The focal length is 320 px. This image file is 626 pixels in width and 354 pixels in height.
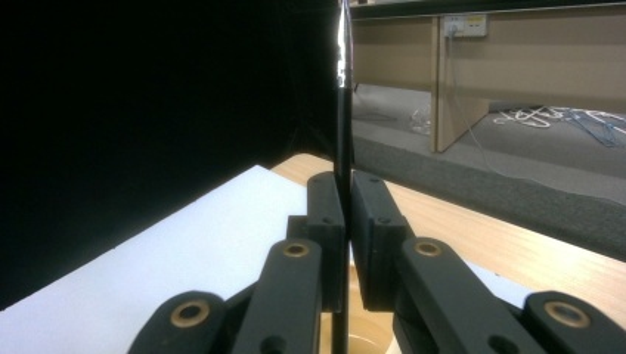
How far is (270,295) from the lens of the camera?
0.06 m

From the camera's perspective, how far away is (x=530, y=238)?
0.35 m

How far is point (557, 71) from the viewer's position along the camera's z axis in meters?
1.26

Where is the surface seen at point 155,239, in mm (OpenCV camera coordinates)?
(-215, 87, 439)

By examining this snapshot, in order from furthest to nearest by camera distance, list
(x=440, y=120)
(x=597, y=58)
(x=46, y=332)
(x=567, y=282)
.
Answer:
(x=440, y=120) > (x=597, y=58) > (x=46, y=332) > (x=567, y=282)

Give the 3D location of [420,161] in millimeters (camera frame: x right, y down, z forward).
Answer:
(600, -85, 1791)

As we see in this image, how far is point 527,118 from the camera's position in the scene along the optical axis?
1955 millimetres

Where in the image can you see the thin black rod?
[343, 111]

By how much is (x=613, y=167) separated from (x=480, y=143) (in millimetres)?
569

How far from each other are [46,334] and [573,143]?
6.978 ft

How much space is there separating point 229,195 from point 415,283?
1.527 feet

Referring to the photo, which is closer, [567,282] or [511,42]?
[567,282]

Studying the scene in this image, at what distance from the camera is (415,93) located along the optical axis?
258.4 cm

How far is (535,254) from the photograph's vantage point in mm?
337

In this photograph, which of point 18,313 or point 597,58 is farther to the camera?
point 597,58

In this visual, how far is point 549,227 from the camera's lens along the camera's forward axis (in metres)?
1.30

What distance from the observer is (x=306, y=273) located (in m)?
0.06

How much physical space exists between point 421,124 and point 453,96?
0.44 m
